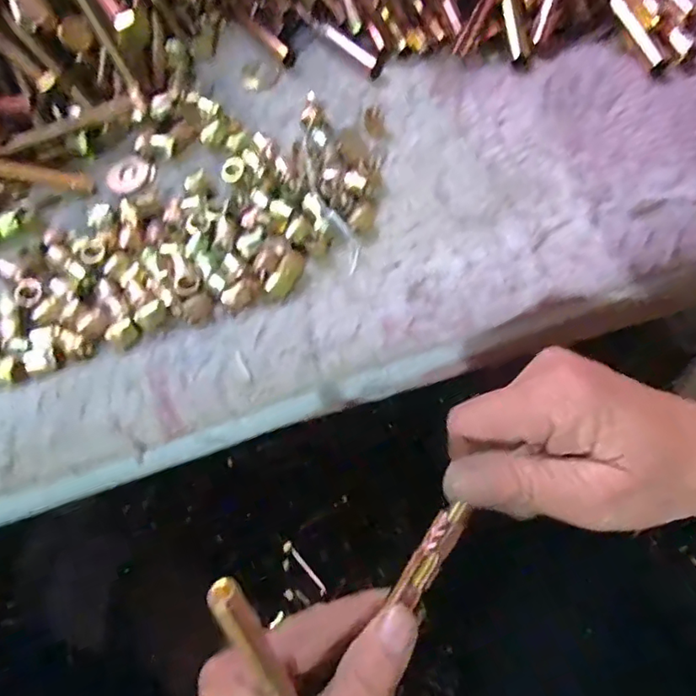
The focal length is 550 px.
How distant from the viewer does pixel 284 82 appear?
1.144 ft

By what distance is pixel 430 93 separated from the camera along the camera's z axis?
0.333 metres

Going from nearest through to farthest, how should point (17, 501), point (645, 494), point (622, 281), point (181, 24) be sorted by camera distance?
point (645, 494)
point (17, 501)
point (622, 281)
point (181, 24)

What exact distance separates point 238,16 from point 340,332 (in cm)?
24.4

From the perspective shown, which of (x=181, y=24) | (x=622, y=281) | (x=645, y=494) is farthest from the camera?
(x=181, y=24)

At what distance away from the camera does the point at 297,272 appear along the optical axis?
0.277 meters

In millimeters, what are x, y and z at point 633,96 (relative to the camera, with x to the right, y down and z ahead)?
(162, -143, 314)

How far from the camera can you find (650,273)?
0.276 metres

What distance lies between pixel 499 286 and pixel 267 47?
0.728 ft

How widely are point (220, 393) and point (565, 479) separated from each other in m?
0.150

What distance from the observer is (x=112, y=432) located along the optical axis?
0.250 m

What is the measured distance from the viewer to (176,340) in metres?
0.264

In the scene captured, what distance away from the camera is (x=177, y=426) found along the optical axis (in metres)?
0.252

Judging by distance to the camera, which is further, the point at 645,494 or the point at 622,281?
the point at 622,281

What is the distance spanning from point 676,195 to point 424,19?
18.9cm

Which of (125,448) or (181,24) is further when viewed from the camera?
(181,24)

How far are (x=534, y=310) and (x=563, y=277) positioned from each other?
0.070ft

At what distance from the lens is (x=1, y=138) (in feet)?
0.997

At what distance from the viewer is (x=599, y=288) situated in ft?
0.869

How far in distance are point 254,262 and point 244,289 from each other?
0.017 metres

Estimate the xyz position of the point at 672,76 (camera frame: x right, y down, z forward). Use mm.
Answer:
(185, -155, 316)

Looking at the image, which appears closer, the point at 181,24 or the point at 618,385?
the point at 618,385

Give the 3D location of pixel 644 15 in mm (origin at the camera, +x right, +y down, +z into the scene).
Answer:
(170, -190, 319)
